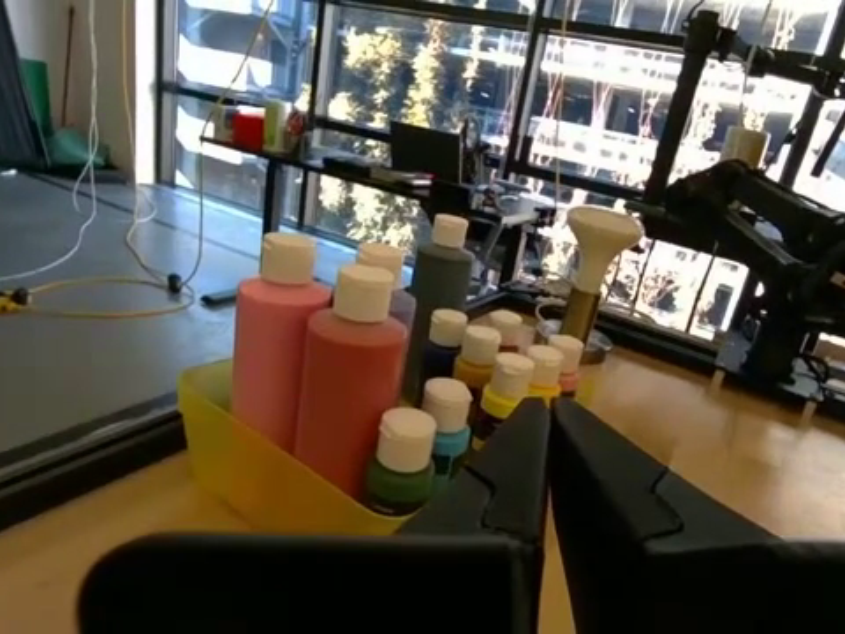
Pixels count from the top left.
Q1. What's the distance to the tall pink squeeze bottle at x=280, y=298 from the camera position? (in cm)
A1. 30.2 cm.

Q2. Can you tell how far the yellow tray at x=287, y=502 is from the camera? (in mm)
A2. I'd estimate 303 mm.

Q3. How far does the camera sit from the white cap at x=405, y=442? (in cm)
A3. About 27.8 cm from the camera.

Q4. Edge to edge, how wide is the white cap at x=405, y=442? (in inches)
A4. Close to 1.1 in.

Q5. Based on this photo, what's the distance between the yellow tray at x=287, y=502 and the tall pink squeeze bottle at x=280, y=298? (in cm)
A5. Just about 10.9 cm.

